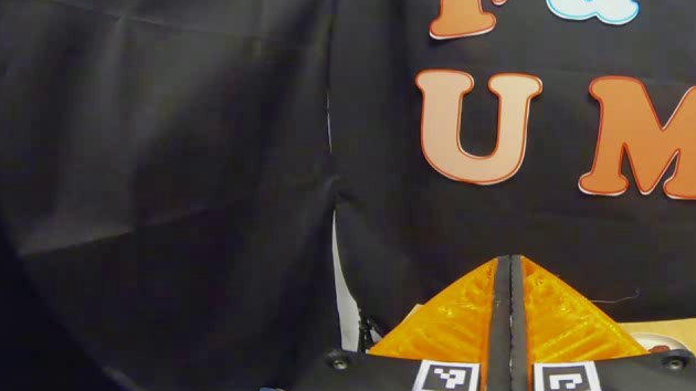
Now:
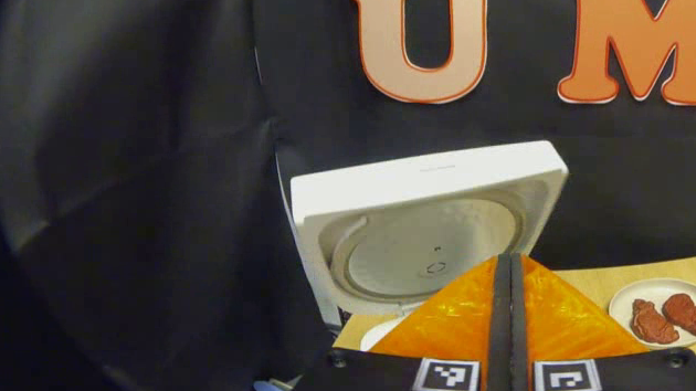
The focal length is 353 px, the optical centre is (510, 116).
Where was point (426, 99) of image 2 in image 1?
[472, 180]
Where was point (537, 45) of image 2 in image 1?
[565, 144]
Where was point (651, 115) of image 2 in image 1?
[654, 205]
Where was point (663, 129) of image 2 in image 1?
[663, 217]
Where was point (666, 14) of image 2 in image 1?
[673, 125]
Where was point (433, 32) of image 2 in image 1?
[483, 127]
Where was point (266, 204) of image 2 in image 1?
[320, 247]
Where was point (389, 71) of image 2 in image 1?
[444, 154]
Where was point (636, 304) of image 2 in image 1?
hidden
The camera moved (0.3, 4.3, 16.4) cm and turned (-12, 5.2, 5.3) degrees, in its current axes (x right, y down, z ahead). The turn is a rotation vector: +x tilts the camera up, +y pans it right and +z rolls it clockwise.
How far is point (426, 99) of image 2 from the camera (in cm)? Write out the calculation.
Same point in image 1: (472, 180)
Lens distortion: too large to triangulate
Depth ≈ 65.7 cm
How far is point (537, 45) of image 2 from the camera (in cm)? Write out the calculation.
Same point in image 1: (565, 144)
Lens distortion: too large to triangulate
Depth ≈ 61.7 cm
